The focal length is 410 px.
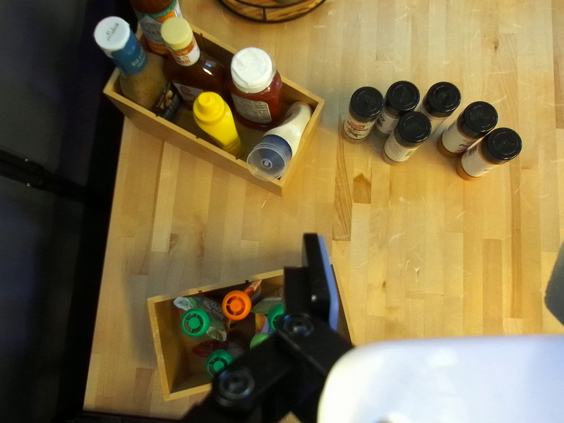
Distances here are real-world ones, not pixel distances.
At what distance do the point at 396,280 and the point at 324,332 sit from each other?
1.798 ft

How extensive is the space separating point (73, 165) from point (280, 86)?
49.4cm

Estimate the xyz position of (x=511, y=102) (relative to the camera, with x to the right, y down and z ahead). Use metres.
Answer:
(0.363, -0.173, 0.671)

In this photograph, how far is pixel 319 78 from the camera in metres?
0.685

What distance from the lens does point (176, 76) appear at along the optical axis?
0.552 meters

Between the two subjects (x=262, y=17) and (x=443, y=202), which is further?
(x=262, y=17)

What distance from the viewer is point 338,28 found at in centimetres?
70.1

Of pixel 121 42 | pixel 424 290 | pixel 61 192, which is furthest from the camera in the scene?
pixel 61 192

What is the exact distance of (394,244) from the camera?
632 millimetres

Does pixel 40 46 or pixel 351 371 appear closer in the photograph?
pixel 351 371

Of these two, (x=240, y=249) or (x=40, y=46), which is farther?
(x=40, y=46)

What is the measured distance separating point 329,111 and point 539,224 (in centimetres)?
36.2

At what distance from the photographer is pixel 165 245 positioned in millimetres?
640

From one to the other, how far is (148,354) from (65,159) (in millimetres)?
428

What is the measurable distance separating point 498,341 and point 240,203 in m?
0.579

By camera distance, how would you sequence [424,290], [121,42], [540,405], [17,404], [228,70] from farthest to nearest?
[17,404]
[424,290]
[228,70]
[121,42]
[540,405]

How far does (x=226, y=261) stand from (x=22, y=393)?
42.8cm

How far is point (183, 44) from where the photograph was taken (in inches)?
18.76

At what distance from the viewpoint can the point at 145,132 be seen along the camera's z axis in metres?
0.671

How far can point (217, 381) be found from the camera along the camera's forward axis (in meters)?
0.095

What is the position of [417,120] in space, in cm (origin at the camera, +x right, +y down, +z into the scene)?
(17.9, -12.0, 55.6)

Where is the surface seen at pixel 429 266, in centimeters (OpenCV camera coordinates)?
(22.0, 8.3, 62.5)

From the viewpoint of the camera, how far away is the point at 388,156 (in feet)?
2.083
